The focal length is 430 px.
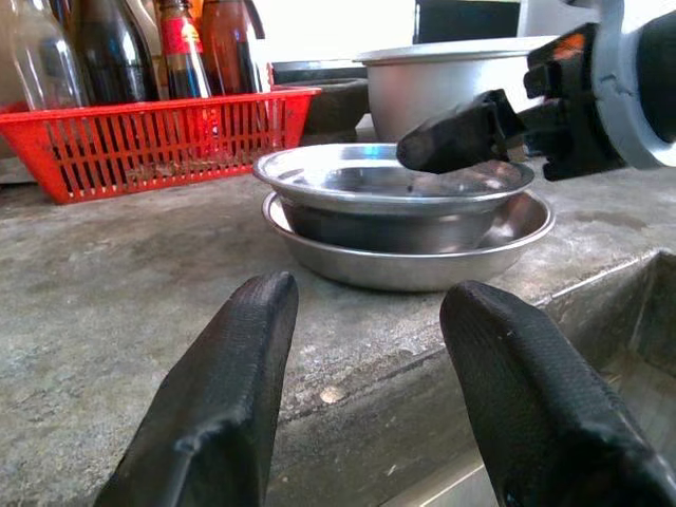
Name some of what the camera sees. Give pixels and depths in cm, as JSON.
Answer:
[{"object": "steel plate", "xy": [507, 227], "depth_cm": 24.7}]

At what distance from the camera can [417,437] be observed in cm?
18.6

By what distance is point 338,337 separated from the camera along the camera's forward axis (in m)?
0.182

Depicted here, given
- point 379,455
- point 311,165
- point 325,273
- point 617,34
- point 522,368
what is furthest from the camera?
point 311,165

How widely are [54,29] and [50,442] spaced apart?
1.202 ft

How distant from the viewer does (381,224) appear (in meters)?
0.189

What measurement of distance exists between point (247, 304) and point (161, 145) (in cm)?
36.8

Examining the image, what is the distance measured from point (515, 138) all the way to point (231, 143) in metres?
0.312

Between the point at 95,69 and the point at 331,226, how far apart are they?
13.09 inches

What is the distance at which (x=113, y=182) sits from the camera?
392mm

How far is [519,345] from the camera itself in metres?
0.069

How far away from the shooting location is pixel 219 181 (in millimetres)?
438

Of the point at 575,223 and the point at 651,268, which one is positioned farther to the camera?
the point at 575,223

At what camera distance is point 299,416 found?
147 mm

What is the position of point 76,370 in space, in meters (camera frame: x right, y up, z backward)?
(-0.105, -0.046, -0.168)

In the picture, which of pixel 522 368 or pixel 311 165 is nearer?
pixel 522 368

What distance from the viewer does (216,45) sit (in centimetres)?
42.7

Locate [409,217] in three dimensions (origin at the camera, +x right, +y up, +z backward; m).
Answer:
(0.029, 0.016, -0.184)
